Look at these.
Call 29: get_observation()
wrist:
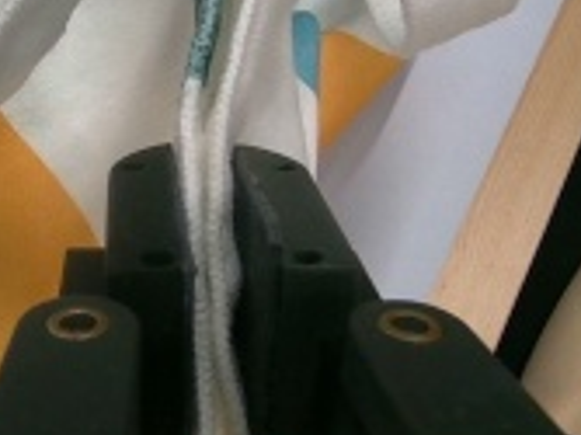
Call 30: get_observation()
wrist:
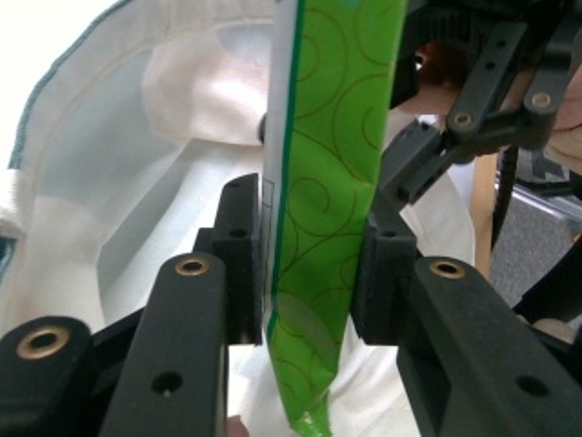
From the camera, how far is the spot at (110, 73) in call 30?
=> 7.7 inches
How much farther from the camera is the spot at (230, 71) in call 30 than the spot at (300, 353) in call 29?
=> 7.4 inches
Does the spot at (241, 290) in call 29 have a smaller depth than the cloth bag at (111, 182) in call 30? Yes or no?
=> yes
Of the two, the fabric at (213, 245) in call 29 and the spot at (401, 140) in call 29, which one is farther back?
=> the spot at (401, 140) in call 29
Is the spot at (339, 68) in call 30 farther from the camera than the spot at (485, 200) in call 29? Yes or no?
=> no
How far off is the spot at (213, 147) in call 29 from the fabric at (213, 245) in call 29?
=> 0.6 inches
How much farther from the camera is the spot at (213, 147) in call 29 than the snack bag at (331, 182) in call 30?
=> 0.9 inches
